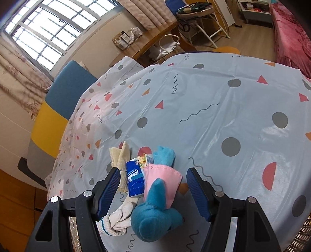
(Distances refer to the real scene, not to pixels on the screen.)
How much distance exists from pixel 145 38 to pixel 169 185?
985 mm

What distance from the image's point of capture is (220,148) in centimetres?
16.8

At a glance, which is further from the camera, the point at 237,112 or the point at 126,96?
the point at 126,96

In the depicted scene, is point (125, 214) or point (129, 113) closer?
point (125, 214)

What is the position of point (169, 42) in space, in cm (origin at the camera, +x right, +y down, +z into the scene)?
(11.1, -63.9, 76.6)

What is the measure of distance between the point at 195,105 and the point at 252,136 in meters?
0.127

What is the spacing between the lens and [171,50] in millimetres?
725

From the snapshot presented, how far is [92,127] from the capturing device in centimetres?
40.3

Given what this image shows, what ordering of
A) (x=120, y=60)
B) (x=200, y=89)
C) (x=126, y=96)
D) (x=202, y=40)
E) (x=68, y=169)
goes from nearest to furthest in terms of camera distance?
(x=200, y=89) → (x=126, y=96) → (x=68, y=169) → (x=120, y=60) → (x=202, y=40)

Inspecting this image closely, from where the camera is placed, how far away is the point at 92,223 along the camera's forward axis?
4.2 cm

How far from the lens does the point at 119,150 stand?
0.851 ft

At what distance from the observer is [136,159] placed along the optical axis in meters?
0.223

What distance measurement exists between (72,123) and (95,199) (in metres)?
0.761

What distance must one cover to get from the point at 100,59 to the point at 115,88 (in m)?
0.757

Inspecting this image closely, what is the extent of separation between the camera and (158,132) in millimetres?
263

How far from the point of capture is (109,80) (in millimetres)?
602

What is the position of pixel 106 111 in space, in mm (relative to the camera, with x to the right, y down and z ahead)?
(-183, -56, 427)

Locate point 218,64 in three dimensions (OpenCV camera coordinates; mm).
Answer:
(157, -158, 252)

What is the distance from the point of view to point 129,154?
0.882 ft

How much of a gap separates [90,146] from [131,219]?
0.376 meters

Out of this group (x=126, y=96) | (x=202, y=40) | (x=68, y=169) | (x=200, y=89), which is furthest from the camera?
(x=202, y=40)

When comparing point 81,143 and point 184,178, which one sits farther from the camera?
point 81,143

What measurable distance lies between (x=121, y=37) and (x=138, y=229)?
1.293m
